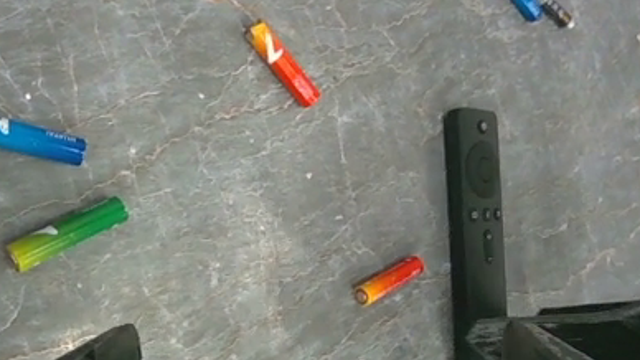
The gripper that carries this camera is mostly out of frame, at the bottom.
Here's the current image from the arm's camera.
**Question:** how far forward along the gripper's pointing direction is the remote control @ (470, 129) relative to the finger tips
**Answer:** 206 mm

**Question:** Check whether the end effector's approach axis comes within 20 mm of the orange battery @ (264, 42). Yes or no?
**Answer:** no

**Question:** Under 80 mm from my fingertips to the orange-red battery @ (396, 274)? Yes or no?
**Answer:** no

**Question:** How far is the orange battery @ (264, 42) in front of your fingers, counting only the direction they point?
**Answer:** 170 mm

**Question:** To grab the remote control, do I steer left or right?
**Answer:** right

